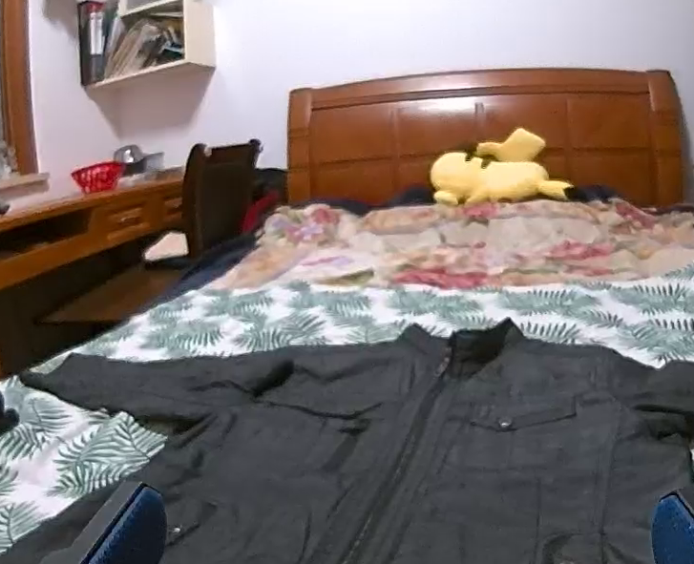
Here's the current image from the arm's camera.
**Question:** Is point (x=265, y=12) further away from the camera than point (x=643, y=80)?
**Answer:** Yes.

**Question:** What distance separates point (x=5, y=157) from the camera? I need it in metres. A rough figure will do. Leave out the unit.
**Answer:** 1.9

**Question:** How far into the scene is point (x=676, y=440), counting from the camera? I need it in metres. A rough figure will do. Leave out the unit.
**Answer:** 0.5

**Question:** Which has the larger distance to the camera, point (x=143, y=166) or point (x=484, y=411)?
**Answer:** point (x=143, y=166)

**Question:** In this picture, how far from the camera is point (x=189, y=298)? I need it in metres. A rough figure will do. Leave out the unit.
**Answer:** 1.3

